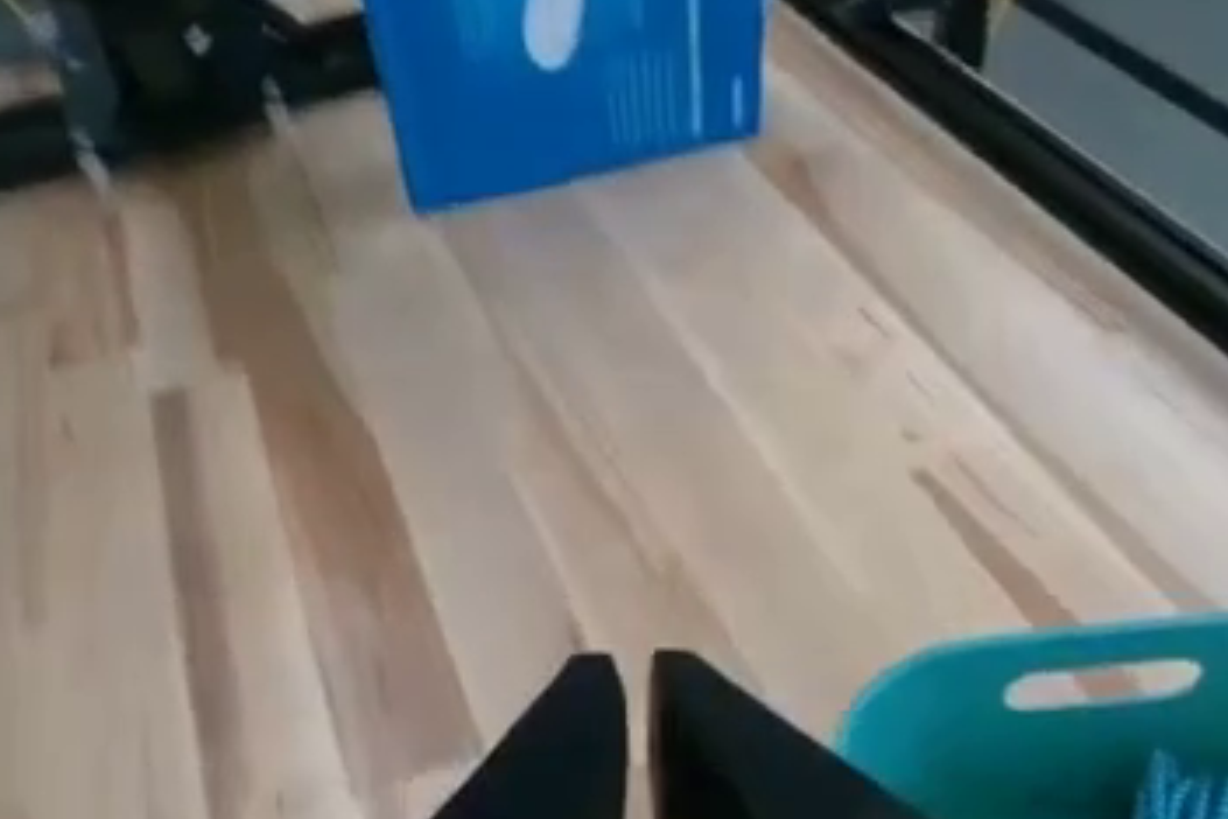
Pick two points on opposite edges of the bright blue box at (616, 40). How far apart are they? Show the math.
True size ≈ 18.4 cm
Edges: (372, 40), (760, 40)
Size in pixels = 760 − 372 = 388 px
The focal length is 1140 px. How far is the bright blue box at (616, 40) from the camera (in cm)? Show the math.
Depth = focal length × true size ÷ size in pixels = 1140 × 18.4 ÷ 388 = 54.1 cm
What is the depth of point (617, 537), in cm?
40.9
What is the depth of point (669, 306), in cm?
49.3
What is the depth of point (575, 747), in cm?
8.2
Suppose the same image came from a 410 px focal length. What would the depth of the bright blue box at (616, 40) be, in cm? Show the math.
Depth = focal length × true size ÷ size in pixels = 410 × 18.4 ÷ 388 = 19.4 cm
